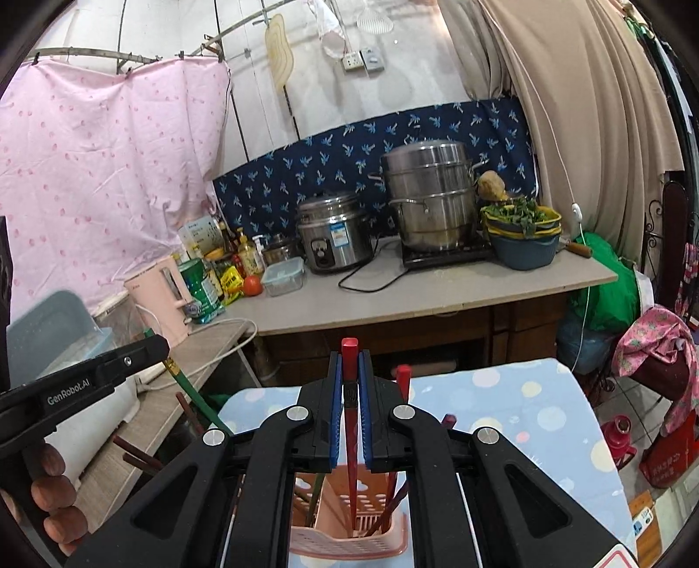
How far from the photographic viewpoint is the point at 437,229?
73.7 cm

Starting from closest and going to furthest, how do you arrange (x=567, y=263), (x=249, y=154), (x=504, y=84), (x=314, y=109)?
(x=567, y=263)
(x=504, y=84)
(x=314, y=109)
(x=249, y=154)

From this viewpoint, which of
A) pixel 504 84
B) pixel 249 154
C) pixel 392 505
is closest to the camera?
pixel 392 505

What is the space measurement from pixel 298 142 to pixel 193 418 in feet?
3.581

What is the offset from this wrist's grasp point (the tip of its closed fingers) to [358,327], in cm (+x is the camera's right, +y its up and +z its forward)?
(2.0, -5.6, 62.4)

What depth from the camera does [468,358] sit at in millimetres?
1018

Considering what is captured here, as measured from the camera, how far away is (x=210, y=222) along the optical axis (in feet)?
3.772

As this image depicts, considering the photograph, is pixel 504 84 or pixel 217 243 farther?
pixel 217 243

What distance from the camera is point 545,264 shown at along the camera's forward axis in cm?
61.8

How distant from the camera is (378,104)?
3.203ft

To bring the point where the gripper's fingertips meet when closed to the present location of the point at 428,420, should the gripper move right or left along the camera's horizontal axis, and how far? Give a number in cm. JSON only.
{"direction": "right", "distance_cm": 2.2}

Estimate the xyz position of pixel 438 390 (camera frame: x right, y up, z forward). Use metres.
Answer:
(0.145, -0.160, 0.412)

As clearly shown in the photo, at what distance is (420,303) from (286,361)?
1.674 ft

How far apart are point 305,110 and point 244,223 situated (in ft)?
2.032

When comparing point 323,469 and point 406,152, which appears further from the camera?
point 406,152

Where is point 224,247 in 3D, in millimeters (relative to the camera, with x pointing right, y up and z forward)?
(-575, 208, 1123)

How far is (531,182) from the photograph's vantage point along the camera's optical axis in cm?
80.5

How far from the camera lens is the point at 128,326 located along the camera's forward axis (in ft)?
1.817

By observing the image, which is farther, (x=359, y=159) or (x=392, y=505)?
(x=359, y=159)

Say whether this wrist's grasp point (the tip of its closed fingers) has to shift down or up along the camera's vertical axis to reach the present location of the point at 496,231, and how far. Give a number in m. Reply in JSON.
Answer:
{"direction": "up", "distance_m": 0.203}

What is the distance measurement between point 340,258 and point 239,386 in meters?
0.534

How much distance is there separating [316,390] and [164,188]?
1156 millimetres

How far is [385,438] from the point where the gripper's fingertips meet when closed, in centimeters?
6.1

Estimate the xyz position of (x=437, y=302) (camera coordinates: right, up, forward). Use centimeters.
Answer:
(20.2, -2.0, 61.5)

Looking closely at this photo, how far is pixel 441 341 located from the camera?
76.2 centimetres

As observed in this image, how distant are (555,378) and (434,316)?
39.7 cm

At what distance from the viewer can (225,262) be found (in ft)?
3.303
